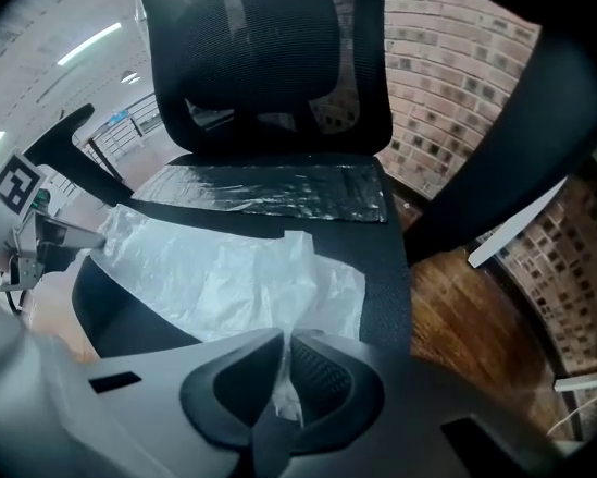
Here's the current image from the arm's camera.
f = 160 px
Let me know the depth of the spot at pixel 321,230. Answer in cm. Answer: The depth is 16.1 cm.
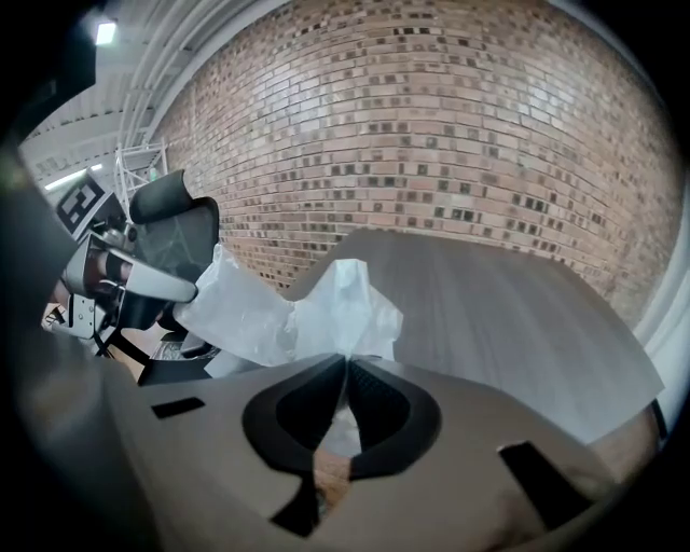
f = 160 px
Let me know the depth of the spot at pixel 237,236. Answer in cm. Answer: The depth is 120.1 cm.
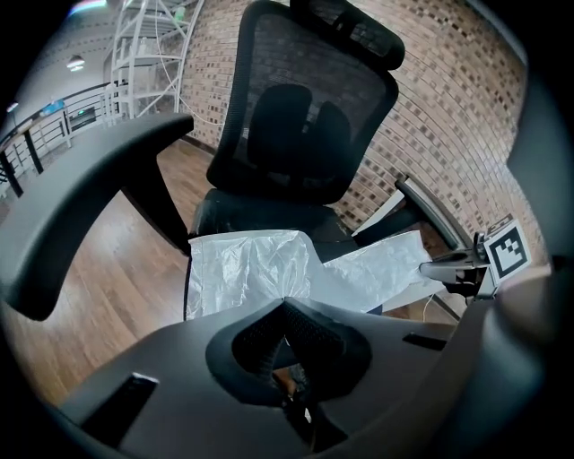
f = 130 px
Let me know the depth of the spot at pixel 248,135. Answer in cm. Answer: The depth is 29.0 cm.
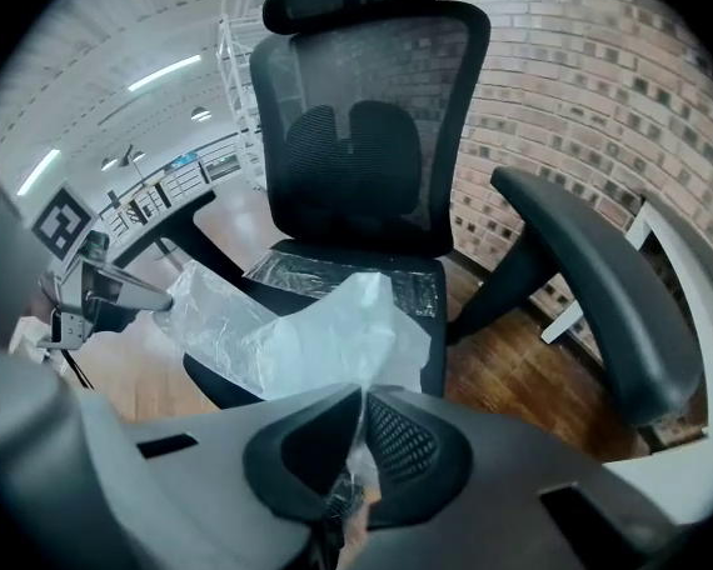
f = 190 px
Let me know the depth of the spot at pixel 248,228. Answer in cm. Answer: The depth is 179.0 cm.
